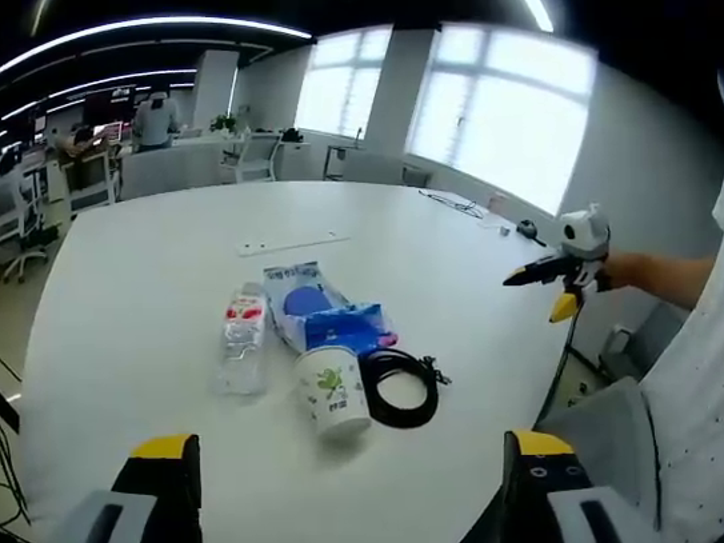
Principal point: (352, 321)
1. Give the position of the bottle in the camera frame (x right, y down, z forward), in centimeters.
-11.8, 5.9, 28.1
2. how far is the paper cup from the camera along each axis (x right, y down, z forward)? give three numbers in centimeters.
-1.9, 7.2, 25.6
